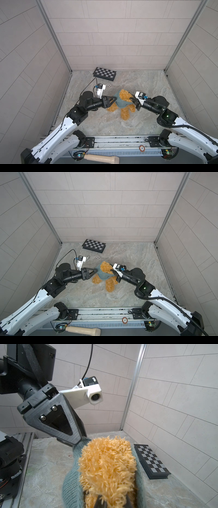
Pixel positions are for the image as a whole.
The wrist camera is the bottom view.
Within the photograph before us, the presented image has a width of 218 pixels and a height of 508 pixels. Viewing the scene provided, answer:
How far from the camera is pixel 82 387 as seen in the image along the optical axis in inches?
7.65

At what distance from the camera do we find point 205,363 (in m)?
0.446

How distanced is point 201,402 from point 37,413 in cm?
64.9

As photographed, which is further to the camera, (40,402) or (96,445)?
(40,402)

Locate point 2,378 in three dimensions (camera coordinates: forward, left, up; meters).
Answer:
(0.178, 0.194, 0.081)

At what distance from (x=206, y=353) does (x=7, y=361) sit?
0.717 m

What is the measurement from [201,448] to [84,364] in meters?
0.805

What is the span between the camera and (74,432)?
0.140 m

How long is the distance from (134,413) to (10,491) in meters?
0.838

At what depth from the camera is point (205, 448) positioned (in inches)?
17.20

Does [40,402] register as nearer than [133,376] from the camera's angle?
Yes

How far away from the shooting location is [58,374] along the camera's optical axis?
0.582 metres

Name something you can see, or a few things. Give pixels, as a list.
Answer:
- sweater [69,480]
- teddy bear [106,464]

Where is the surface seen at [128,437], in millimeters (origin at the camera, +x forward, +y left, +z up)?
(836, -180, -101)

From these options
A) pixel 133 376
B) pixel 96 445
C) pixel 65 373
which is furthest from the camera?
pixel 133 376

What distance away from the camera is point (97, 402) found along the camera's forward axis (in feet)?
0.722

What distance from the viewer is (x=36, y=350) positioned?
168mm

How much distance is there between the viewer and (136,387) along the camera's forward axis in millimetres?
815
